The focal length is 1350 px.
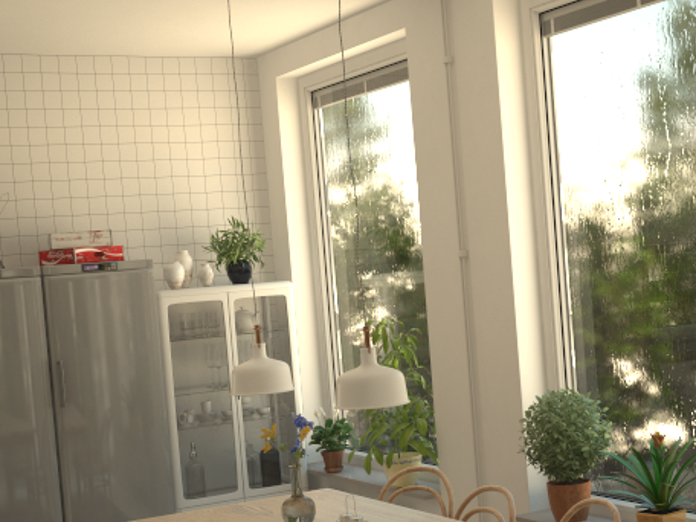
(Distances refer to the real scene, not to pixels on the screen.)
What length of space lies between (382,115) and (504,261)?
1.58 m

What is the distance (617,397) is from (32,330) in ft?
10.0

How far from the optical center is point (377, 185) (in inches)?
283

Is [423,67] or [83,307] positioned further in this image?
[83,307]

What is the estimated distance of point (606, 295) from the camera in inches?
215

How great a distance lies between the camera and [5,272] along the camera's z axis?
6888mm

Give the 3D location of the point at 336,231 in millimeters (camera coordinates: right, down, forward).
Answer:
(-60, -166, 7678)

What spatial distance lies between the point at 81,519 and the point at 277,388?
2.63 m

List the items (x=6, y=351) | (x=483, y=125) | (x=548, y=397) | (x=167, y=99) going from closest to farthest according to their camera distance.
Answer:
(x=548, y=397) < (x=483, y=125) < (x=6, y=351) < (x=167, y=99)

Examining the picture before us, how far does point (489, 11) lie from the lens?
5787 mm

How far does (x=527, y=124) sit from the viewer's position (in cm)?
581

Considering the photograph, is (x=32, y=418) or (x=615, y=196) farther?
(x=32, y=418)

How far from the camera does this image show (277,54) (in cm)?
781

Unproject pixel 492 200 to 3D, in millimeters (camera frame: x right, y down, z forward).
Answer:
(626, -262, 5859)

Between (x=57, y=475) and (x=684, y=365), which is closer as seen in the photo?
(x=684, y=365)

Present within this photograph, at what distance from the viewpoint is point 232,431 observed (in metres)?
7.42

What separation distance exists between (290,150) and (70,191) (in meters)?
1.24

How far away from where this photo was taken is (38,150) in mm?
7499

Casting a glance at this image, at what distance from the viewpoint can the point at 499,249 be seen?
583 centimetres

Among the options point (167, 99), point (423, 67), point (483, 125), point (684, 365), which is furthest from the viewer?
point (167, 99)

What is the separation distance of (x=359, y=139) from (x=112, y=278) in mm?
1488

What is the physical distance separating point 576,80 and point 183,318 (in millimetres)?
2750

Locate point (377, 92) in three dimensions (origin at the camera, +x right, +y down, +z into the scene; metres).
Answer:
(0.16, -0.88, 7.12)
